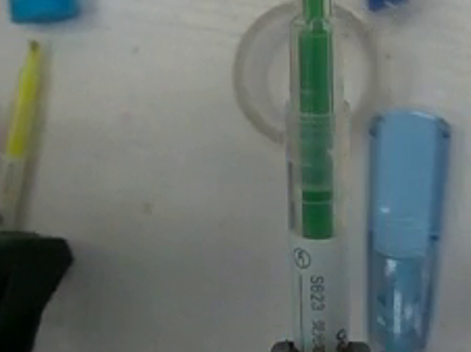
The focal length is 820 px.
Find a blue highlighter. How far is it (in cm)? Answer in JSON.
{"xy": [409, 140], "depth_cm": 27.0}
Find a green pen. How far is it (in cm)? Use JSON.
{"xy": [315, 113], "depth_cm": 12.4}
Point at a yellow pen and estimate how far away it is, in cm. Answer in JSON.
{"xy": [11, 176], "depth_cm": 31.6}
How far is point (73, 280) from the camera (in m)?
0.322
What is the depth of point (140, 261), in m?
0.314
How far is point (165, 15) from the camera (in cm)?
30.2
